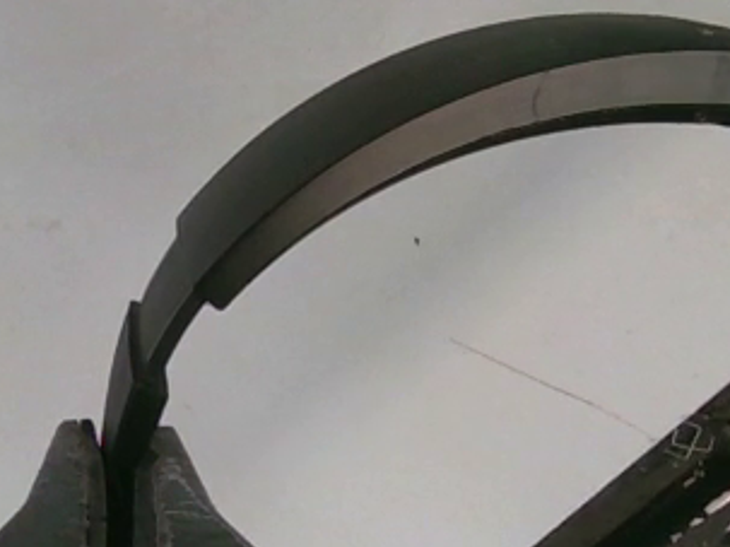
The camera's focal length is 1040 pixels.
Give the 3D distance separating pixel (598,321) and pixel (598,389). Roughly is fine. Roughly 1 in in a straight line.
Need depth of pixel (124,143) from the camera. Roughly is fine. Estimated at 14 in.
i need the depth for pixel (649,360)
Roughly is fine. I'd say 15 in.
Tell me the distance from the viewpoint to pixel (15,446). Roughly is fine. About 15 in from the camera.
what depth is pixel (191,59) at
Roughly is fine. Around 14 in.
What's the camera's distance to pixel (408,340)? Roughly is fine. I'd say 15 in.
